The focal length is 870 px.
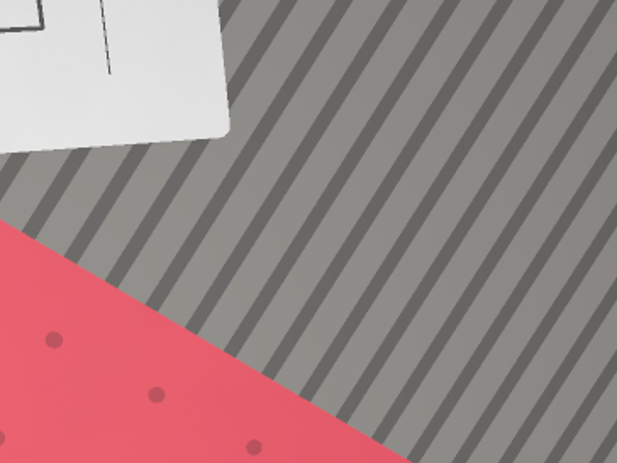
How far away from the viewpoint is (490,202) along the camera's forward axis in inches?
9.79

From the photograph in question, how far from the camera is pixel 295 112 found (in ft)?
0.800

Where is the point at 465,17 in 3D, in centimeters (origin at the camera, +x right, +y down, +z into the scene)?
(4.4, -6.0, 24.6)

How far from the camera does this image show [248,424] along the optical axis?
0.247 m

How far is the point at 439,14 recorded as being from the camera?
0.805 ft

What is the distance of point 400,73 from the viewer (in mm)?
245

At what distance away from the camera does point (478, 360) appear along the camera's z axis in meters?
0.250

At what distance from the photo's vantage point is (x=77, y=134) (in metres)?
0.239

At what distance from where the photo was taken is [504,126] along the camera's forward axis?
248 millimetres
